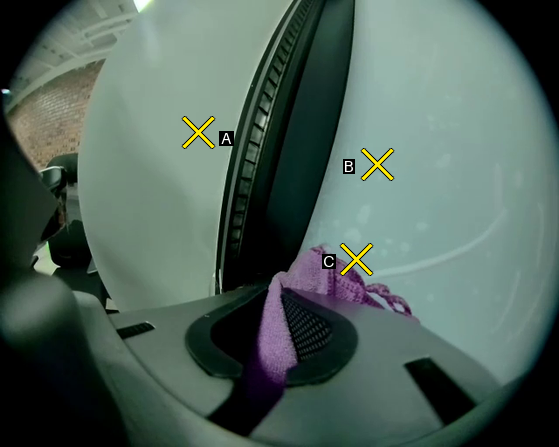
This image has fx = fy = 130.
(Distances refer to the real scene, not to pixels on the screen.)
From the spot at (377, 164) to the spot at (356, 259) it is 7.2 centimeters.
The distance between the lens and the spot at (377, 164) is 7.9 centimeters.
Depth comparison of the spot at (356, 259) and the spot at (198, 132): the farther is the spot at (198, 132).
